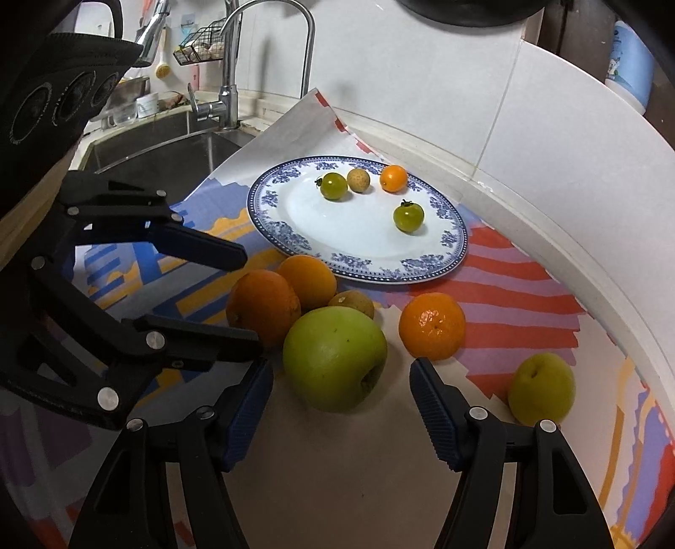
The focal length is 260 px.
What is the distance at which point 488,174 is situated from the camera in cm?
25.1

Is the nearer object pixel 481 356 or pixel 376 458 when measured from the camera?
pixel 376 458

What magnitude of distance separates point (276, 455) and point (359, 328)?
0.248ft

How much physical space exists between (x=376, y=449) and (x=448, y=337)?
7.2 cm

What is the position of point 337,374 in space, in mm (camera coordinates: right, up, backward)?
(-2, -33, -100)

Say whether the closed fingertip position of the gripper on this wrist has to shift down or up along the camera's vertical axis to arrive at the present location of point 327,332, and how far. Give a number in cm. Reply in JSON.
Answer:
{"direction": "up", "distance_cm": 1.9}

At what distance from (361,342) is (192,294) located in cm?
12.4

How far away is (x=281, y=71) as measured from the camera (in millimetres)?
384

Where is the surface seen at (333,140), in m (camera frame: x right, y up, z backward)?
(-0.011, 0.213, -0.327)

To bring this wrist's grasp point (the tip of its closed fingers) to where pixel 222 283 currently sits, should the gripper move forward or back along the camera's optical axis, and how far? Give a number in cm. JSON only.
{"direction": "forward", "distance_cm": 3.9}

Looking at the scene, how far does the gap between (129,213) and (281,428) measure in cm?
13.2

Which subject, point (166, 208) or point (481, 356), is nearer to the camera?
point (166, 208)

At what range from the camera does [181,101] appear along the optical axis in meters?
0.64

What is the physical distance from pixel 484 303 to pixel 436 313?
0.09 m

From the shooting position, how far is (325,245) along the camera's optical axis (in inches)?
7.96

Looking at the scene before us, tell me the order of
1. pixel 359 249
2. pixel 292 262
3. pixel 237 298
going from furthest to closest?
pixel 359 249
pixel 292 262
pixel 237 298

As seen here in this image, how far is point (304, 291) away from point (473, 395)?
125mm

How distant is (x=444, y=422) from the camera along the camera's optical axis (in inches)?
2.97

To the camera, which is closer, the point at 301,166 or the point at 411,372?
the point at 411,372

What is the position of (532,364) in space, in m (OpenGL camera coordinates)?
(0.119, -0.046, -0.126)

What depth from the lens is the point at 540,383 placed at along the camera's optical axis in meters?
0.11

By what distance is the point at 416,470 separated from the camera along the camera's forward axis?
0.359 feet

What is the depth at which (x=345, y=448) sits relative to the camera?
114 millimetres

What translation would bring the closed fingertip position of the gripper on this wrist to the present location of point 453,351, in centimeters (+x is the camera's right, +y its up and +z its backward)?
(6.3, 0.1, -0.7)

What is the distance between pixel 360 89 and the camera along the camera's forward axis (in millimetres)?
306

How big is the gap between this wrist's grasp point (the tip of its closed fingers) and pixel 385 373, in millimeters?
32

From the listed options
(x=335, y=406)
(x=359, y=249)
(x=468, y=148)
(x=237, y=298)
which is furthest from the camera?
(x=468, y=148)
